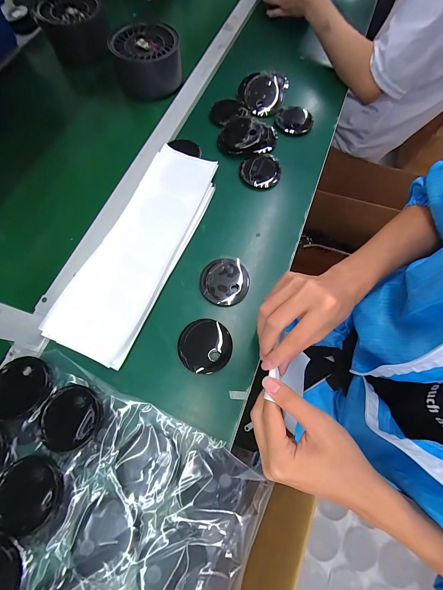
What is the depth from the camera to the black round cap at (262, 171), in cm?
47.4
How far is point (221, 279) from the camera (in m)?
0.39
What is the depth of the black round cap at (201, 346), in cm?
36.5
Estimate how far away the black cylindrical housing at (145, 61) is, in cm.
53.1
